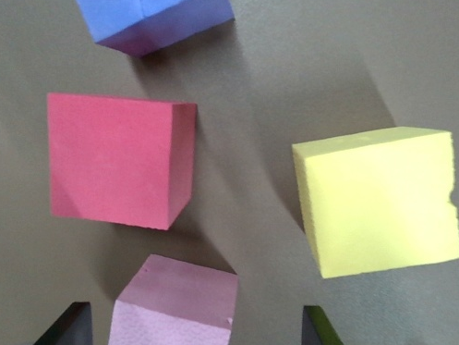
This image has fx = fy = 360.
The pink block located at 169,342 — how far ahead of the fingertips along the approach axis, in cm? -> ~1.3 centimeters.
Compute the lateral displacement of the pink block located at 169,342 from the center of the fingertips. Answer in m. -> Left by 0.015 meters.
